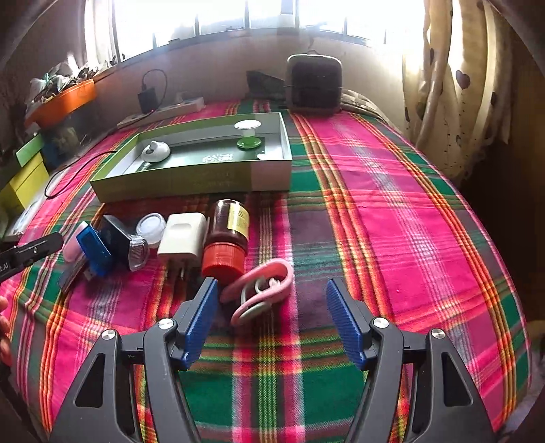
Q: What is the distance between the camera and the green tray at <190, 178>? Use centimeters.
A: around 19.0 centimeters
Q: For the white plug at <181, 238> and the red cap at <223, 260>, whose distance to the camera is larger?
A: the white plug
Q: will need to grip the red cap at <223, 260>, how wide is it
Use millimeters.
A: around 26 millimeters
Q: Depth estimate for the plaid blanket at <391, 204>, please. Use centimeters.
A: around 19.1 centimeters
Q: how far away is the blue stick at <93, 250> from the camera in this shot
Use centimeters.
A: around 13.7 centimeters
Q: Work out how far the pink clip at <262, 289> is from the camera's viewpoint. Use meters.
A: around 0.125 meters
